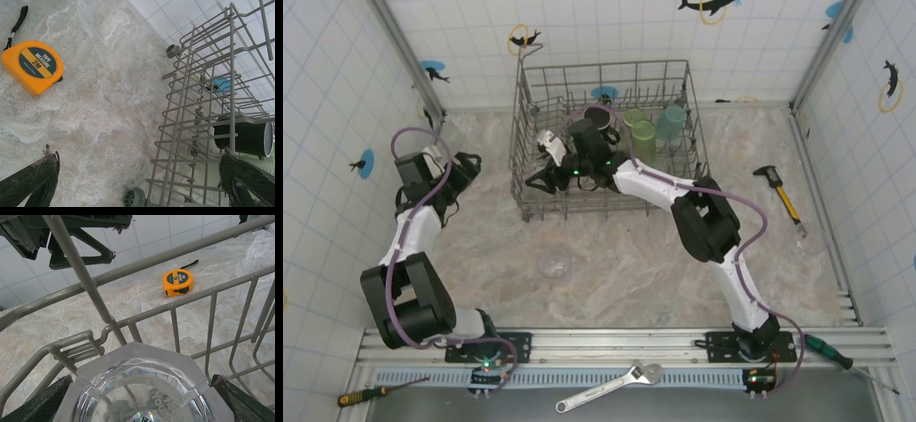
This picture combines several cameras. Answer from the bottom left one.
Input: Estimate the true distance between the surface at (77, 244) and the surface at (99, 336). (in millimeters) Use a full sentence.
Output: The distance separating the surface at (77, 244) and the surface at (99, 336) is roughly 239 mm.
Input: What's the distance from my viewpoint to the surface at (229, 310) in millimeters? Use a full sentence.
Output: The z-distance from the camera to the surface at (229, 310) is 306 mm.
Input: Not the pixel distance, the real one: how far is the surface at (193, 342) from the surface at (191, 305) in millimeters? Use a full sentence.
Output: distance from the surface at (193, 342) to the surface at (191, 305) is roughly 79 mm
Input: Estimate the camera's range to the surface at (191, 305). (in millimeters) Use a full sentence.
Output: Seen from the camera, the surface at (191, 305) lies at a depth of 332 mm.
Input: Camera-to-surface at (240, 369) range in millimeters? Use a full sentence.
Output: The distance from the camera to the surface at (240, 369) comes out to 240 mm.
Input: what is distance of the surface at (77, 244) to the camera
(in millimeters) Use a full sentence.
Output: Measured from the camera, the surface at (77, 244) is 431 mm away.
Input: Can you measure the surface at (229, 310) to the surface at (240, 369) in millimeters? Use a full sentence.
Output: The distance from the surface at (229, 310) to the surface at (240, 369) is 105 mm.
